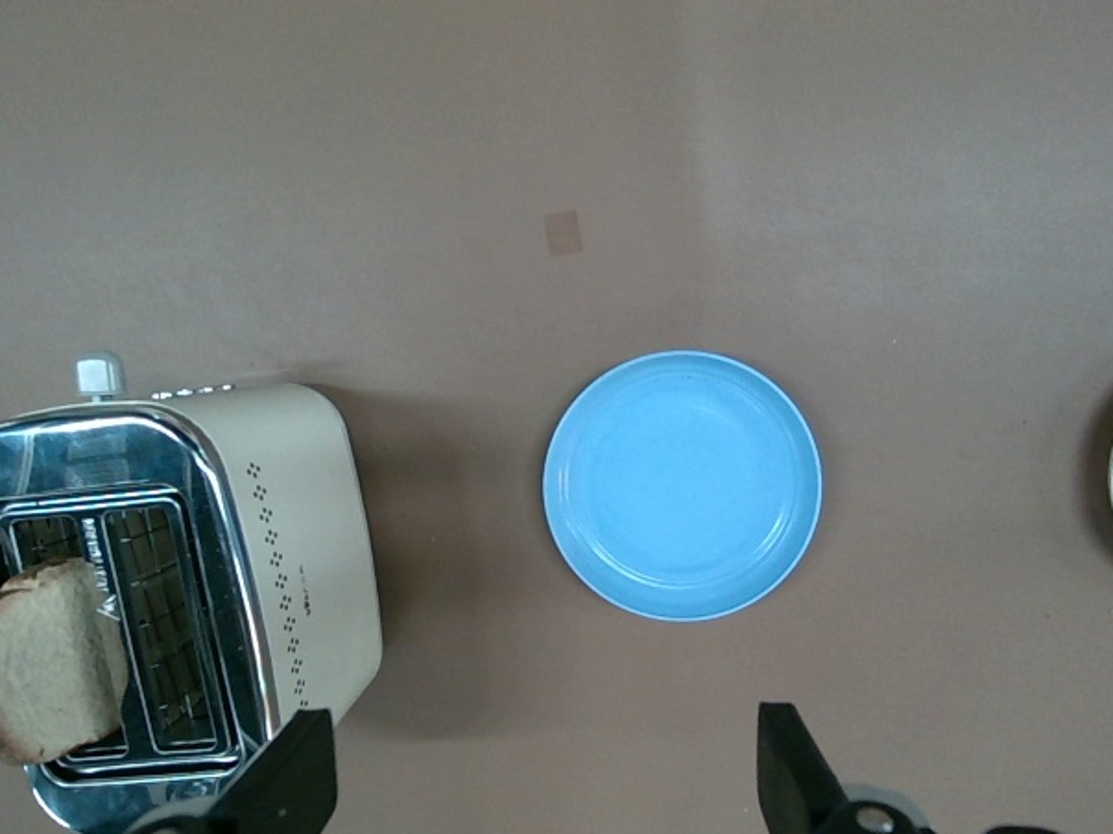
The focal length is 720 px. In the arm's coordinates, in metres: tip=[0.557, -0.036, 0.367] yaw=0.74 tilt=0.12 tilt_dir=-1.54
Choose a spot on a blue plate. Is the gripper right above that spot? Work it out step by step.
Blue plate: at (683, 462)
Where the gripper would land: (620, 446)
Offset right in the image ≈ 0.046 m
Offset up in the image ≈ -0.012 m
Image right, in the arm's axes = (cos(yaw), sin(yaw)) = (cos(0.74), sin(0.74)) = (0.738, 0.674)
Image up, in the arm's axes = (-sin(yaw), cos(yaw)) = (-0.674, 0.738)
Move = offset right × image right + offset up × image up = 0.046 × (0.738, 0.674) + (-0.012) × (-0.674, 0.738) = (0.042, 0.022) m
New position = tip + move = (0.557, -0.036) + (0.042, 0.022) = (0.599, -0.014) m
Length of the move = √(0.042² + 0.022²) = 0.047 m
Lined up (within 0.02 m)? 0.047 ≥ 0.02, so no
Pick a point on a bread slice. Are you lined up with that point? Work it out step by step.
Bread slice: at (63, 655)
Where the gripper would land: (620, 446)
Offset right in the image ≈ -0.292 m
Offset up in the image ≈ -0.080 m
Image right, in the arm's axes = (cos(yaw), sin(yaw)) = (cos(0.74), sin(0.74)) = (0.738, 0.674)
Image up, in the arm's axes = (-sin(yaw), cos(yaw)) = (-0.674, 0.738)
Move = offset right × image right + offset up × image up = -0.292 × (0.738, 0.674) + (-0.080) × (-0.674, 0.738) = (-0.162, -0.256) m
New position = tip + move = (0.557, -0.036) + (-0.162, -0.256) = (0.395, -0.292) m
Length of the move = √((-0.162)² + (-0.256)²) = 0.303 m
Lined up (within 0.02 m)? 0.303 ≥ 0.02, so no
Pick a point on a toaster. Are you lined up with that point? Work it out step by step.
Toaster: at (207, 499)
Where the gripper would land: (620, 446)
Offset right in the image ≈ -0.207 m
Offset up in the image ≈ 0.005 m (measured in the arm's xy plane; from this camera angle, the point appears below the landing spot)
Image right, in the arm's axes = (cos(yaw), sin(yaw)) = (cos(0.74), sin(0.74)) = (0.738, 0.674)
Image up, in the arm's axes = (-sin(yaw), cos(yaw)) = (-0.674, 0.738)
Move = offset right × image right + offset up × image up = -0.207 × (0.738, 0.674) + 0.005 × (-0.674, 0.738) = (-0.156, -0.136) m
New position = tip + move = (0.557, -0.036) + (-0.156, -0.136) = (0.401, -0.172) m
Length of the move = √((-0.156)² + (-0.136)²) = 0.207 m
Lined up (within 0.02 m)? 0.207 ≥ 0.02, so no
